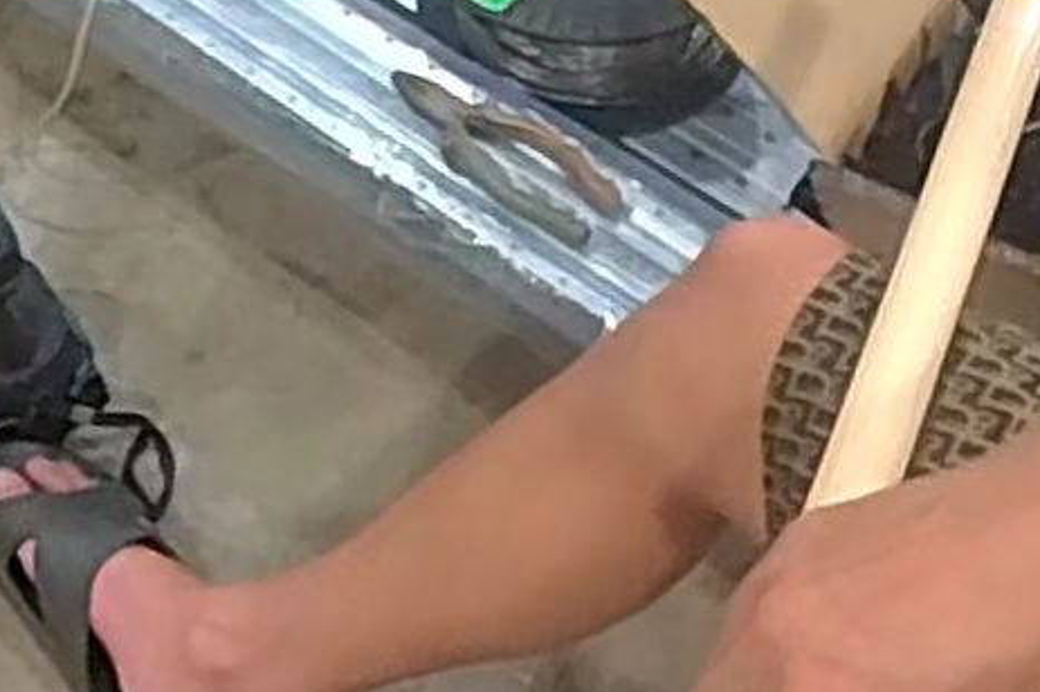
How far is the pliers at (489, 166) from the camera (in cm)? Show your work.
Edges: (390, 81), (629, 212)
Physical size across the view ≈ 16.3 cm
Size in the image = √((629 - 390)² + (212 - 81)²) = 273 px
Focal length ≈ 1580 px
Depth = focal length × physical size / size in the image = 1580 × 16.3 / 273 = 94.3 cm
